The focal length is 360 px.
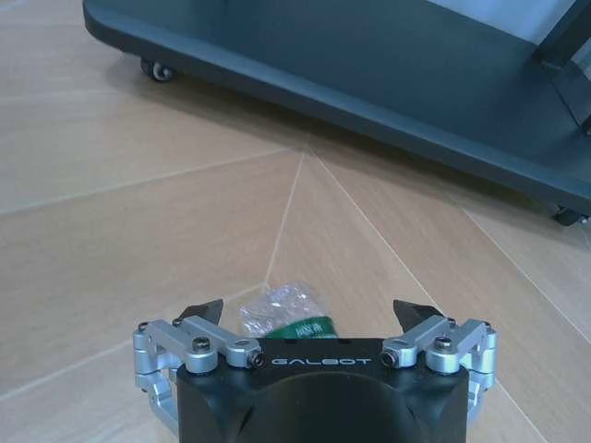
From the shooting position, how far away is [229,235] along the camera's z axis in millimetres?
323

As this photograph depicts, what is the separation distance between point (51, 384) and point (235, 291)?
5.23 inches

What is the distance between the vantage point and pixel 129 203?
1.030 feet

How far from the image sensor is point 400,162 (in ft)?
1.512

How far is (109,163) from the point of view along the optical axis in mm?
334

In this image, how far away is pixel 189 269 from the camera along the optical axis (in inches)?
11.51

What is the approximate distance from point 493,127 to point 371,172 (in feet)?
0.472

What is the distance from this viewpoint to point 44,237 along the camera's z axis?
27.4cm

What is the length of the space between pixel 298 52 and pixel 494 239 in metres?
0.312

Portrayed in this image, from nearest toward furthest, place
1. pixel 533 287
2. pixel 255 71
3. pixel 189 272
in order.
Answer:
1. pixel 189 272
2. pixel 255 71
3. pixel 533 287

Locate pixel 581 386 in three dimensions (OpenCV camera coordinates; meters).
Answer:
(0.270, 0.150, 0.331)

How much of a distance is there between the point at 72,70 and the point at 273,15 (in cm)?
23.6

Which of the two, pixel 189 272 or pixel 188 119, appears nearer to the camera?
pixel 189 272

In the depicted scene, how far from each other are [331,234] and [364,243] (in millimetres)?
36

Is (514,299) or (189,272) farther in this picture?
(514,299)

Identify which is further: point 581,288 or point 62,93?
point 581,288

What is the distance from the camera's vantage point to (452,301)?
349 mm

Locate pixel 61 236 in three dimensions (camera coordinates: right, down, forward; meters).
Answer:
(-0.178, 0.009, 0.278)

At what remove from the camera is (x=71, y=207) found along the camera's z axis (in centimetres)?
29.6

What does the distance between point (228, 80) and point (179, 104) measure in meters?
0.087

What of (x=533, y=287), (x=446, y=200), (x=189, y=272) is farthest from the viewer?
(x=446, y=200)

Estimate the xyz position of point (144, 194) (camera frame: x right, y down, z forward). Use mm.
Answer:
(-132, -27, 324)

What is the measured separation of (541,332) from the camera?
14.06 inches
